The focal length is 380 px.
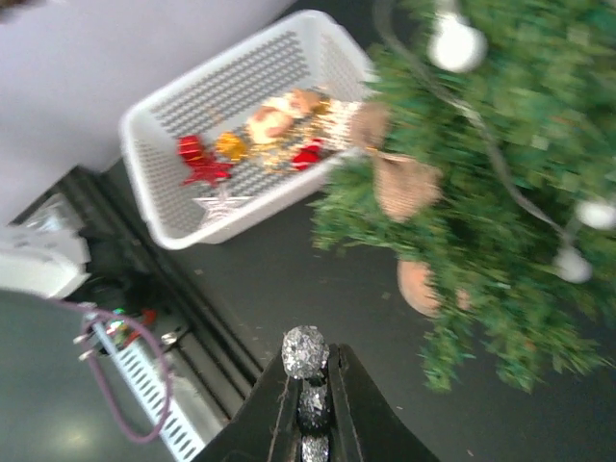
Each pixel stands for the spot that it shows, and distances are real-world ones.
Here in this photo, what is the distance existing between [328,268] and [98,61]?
0.51 m

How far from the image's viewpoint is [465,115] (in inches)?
6.85

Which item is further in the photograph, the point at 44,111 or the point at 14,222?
the point at 14,222

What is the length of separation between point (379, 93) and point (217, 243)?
400mm

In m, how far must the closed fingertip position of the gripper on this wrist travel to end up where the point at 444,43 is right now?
0.12

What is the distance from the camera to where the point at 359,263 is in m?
0.51

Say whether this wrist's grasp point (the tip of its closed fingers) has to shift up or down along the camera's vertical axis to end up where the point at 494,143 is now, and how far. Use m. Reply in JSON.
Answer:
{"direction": "up", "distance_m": 0.073}

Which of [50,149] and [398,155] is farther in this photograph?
[50,149]

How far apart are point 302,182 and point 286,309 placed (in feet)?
0.57

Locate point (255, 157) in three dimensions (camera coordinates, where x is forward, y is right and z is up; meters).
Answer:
(0.601, -0.077, 0.119)

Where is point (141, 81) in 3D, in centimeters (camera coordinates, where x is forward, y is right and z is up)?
(67.8, -29.4, 27.4)

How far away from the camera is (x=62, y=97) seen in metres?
0.61

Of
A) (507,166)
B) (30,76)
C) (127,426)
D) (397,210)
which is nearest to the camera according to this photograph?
(507,166)

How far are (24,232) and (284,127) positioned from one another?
36.7 centimetres

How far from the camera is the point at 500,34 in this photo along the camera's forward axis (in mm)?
136

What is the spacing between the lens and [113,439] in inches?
19.53

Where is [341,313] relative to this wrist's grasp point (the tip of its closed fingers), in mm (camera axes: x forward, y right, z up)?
(396, 45, -72)

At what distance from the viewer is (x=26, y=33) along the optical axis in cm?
52.8

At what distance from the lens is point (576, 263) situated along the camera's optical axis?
19.4cm

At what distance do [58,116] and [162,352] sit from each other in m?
0.43

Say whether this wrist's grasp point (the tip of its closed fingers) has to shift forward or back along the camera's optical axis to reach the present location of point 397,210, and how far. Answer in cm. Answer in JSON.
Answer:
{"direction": "forward", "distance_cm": 12.0}

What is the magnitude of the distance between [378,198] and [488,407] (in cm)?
32.7

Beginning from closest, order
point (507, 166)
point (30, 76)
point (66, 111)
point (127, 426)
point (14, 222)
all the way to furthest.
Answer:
point (507, 166)
point (127, 426)
point (30, 76)
point (66, 111)
point (14, 222)

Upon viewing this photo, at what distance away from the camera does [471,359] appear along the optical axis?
1.434 feet

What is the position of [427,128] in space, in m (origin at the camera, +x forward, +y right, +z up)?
(0.178, 0.059, 0.049)

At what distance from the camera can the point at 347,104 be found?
568mm

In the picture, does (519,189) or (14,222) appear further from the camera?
(14,222)
